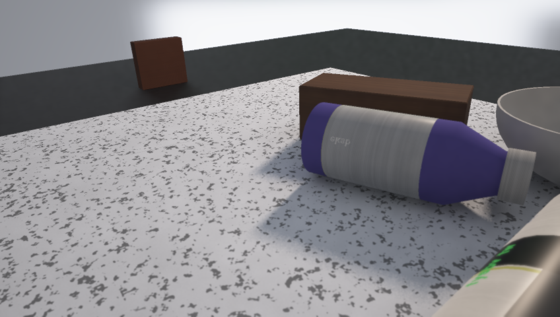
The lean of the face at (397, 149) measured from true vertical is 30 degrees.
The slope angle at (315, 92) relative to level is 90 degrees.
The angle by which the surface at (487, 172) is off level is 71 degrees.
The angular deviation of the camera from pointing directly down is 65 degrees.
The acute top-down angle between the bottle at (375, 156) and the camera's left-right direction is 32 degrees.
